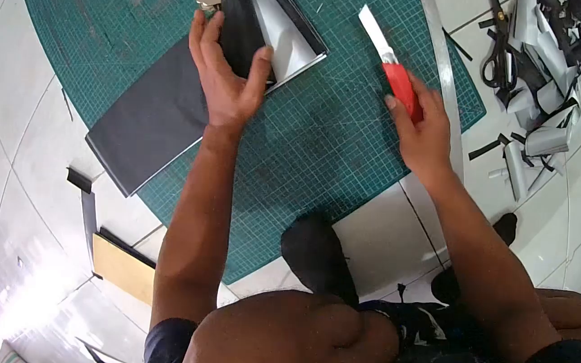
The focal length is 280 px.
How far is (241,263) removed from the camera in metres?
0.513

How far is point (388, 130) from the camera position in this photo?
15.93 inches

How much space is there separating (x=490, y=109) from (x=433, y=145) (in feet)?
0.636

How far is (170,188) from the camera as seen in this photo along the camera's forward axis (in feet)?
1.521

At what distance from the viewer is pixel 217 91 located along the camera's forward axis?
316mm

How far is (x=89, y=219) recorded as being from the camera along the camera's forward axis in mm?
513

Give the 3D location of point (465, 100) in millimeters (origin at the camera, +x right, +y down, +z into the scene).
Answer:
(286, -127, 374)

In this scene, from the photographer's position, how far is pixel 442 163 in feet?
1.042

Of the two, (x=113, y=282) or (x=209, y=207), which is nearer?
(x=209, y=207)

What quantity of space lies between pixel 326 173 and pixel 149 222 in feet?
1.174

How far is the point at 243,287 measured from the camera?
21.25 inches

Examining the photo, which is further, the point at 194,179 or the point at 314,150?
the point at 314,150

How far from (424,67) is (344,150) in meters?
0.183

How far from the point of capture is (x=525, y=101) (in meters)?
0.362

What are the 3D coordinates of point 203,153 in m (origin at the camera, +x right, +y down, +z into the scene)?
(-0.109, -0.034, 0.337)

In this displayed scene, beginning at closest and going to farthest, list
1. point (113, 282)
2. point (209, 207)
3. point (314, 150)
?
1. point (209, 207)
2. point (314, 150)
3. point (113, 282)

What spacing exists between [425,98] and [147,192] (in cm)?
48.2

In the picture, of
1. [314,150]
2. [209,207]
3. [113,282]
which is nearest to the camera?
[209,207]

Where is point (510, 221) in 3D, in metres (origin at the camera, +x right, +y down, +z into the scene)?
(0.467, 0.097, 0.453)

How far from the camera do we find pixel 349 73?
375 mm

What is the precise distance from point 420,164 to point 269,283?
1.196 ft

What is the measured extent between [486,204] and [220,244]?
487 millimetres

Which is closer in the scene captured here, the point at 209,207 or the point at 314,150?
the point at 209,207
